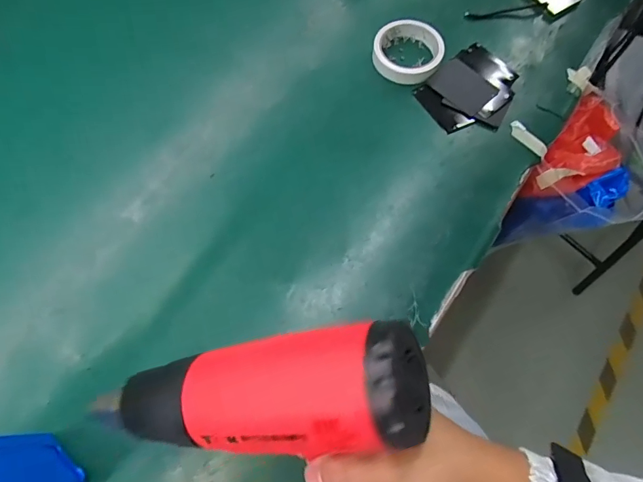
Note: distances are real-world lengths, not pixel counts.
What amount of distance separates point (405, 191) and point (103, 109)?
400 millimetres

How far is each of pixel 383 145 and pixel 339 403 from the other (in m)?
0.363

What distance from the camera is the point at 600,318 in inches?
42.84

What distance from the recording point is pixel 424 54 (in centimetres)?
58.3

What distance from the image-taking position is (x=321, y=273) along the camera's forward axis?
0.483 m

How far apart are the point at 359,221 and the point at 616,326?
3.038 feet

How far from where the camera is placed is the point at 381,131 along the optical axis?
531 mm

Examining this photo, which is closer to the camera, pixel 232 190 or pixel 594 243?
pixel 232 190

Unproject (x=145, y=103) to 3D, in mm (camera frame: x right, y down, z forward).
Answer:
(-232, -182, 569)

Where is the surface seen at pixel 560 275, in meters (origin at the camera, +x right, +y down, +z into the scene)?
(0.615, 0.088, 1.109)

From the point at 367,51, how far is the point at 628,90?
45.3 centimetres

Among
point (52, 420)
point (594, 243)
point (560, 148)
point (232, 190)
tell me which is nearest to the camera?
point (52, 420)

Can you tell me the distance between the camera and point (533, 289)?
113.9 centimetres

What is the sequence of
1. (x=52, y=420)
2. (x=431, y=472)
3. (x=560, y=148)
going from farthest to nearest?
1. (x=560, y=148)
2. (x=52, y=420)
3. (x=431, y=472)

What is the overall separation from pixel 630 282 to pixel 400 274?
91.2 cm

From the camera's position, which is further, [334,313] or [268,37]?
[268,37]

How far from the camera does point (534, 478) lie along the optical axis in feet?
0.865

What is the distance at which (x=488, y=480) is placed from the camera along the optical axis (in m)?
0.273

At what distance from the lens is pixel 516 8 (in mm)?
605

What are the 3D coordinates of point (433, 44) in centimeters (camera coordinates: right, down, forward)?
(14.9, -26.1, 57.4)

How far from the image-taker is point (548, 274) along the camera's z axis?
1118mm

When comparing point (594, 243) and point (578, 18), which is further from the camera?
point (594, 243)

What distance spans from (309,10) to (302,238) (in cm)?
34.7
